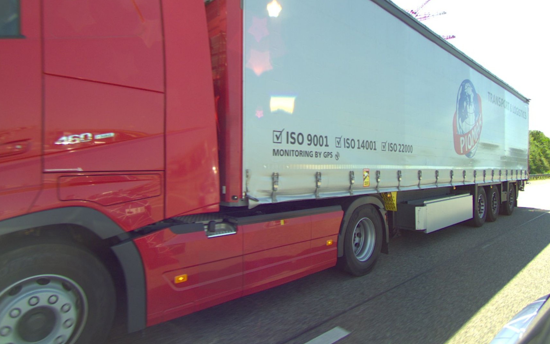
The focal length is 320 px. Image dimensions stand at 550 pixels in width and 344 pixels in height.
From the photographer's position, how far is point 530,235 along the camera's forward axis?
24.1 feet

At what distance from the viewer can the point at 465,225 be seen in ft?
27.5

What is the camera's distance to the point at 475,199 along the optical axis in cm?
799

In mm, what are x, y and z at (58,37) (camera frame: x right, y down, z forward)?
(-1247, -744, 1765)

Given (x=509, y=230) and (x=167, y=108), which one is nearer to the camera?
(x=167, y=108)

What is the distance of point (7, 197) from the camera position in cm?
188

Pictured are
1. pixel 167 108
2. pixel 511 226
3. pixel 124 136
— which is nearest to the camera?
pixel 124 136

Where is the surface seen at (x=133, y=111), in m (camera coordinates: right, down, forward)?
(-1.06, -0.43, 2.32)

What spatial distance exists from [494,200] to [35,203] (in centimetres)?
1060

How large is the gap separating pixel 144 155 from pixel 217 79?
951 millimetres

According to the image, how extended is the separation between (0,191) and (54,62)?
0.84 m

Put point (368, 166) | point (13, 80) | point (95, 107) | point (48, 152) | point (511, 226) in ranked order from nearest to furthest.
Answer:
point (13, 80) < point (48, 152) < point (95, 107) < point (368, 166) < point (511, 226)

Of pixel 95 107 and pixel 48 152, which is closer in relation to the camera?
pixel 48 152

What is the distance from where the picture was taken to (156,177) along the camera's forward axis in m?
2.45

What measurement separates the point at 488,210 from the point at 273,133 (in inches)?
315

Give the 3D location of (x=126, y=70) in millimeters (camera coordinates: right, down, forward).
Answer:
(-1105, -725, 2310)

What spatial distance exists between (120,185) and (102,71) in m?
0.78

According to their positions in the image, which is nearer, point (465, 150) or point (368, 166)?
point (368, 166)

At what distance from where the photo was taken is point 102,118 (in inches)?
86.0

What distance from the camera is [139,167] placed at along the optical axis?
238cm

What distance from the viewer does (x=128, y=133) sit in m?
2.31

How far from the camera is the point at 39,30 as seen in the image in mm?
1729

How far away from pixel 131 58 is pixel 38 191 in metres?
1.11
